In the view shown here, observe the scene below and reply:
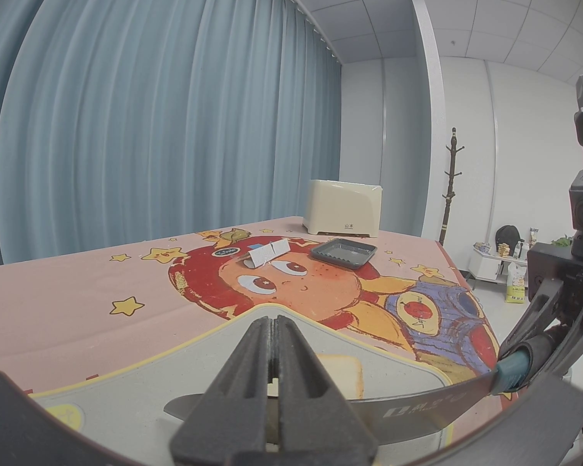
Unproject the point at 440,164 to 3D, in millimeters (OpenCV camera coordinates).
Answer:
(1205, -521, 1363)

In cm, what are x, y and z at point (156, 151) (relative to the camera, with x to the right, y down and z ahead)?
(-60.1, -36.4, 73.6)

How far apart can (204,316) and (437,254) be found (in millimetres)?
554

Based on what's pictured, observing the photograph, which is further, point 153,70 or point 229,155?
point 229,155

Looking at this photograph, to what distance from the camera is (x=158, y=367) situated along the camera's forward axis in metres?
0.11

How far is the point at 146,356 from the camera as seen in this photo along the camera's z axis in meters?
0.12

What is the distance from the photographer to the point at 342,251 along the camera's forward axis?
0.44m

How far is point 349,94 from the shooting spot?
97.67 inches

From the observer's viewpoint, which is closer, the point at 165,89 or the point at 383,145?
the point at 165,89

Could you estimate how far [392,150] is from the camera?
238.6 centimetres

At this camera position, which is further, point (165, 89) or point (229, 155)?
point (229, 155)

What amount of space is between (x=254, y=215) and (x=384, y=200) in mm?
1906

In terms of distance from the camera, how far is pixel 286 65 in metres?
1.38

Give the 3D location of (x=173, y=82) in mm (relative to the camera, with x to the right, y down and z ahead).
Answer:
(-549, -722, 697)

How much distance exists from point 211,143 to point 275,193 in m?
0.68

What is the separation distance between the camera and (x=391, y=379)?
12.8 cm

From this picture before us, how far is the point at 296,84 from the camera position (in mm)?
1554

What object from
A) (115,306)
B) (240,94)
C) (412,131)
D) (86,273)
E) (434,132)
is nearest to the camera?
(115,306)

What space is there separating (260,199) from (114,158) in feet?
3.21

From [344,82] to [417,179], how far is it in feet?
5.70

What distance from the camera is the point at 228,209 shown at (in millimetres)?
1224

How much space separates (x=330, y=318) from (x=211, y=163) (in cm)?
105.7

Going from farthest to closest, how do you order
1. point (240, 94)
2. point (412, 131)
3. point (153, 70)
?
point (412, 131)
point (240, 94)
point (153, 70)
